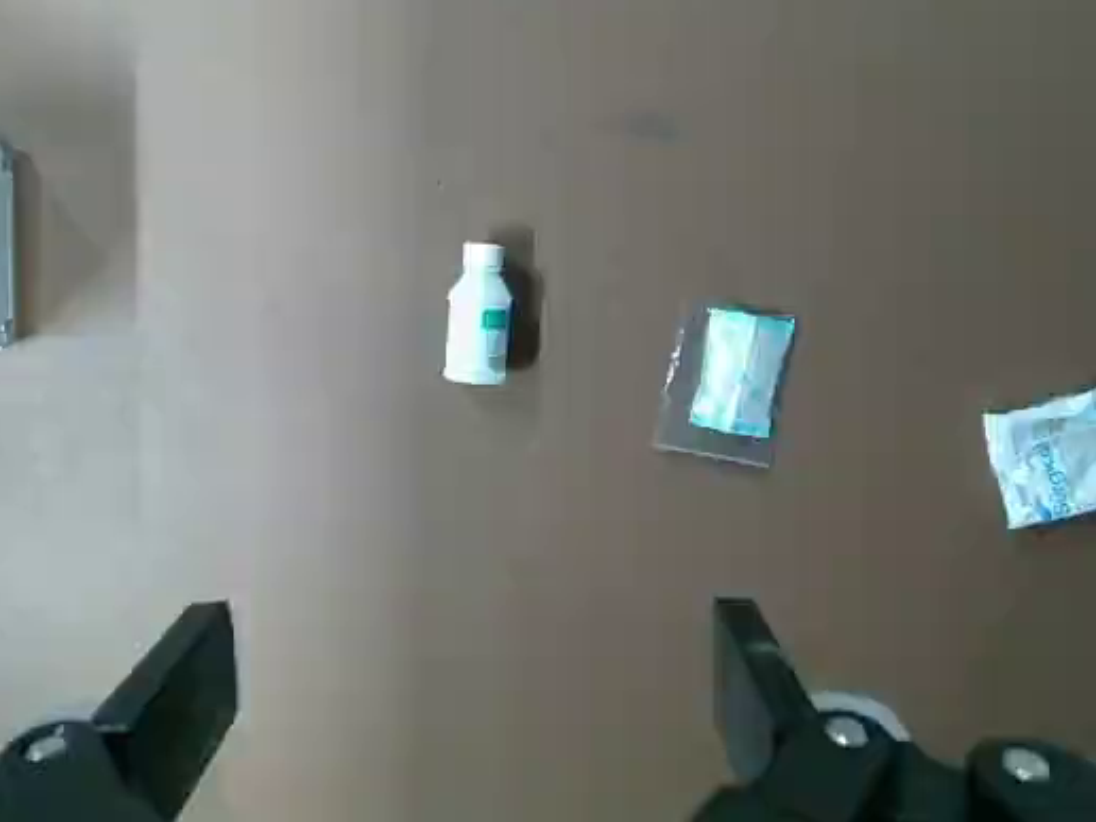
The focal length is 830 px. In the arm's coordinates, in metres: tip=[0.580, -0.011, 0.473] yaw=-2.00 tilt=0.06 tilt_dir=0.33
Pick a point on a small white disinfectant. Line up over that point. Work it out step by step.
Small white disinfectant: at (476, 300)
Where the gripper would land: (542, 347)
Error right in the picture ~ -0.045 m
Error up in the picture ~ 0.038 m
Picture right, in the arm's axes = (cos(yaw), sin(yaw)) = (cos(-2.00), sin(-2.00)) = (-0.416, -0.909)
Picture up, in the arm's axes = (-sin(yaw), cos(yaw)) = (0.909, -0.416)
Move = error right * picture right + error up * picture up = -0.045 * (-0.416, -0.909) + 0.038 * (0.909, -0.416) = (0.053, 0.025) m
Goal = tip + move = (0.580, -0.011) + (0.053, 0.025) = (0.633, 0.014) m
Distance to move = sqrt(0.053**2 + 0.025**2) = 0.059 m
Already lined up (within 0.02 m)? 0.059 >= 0.02, so no
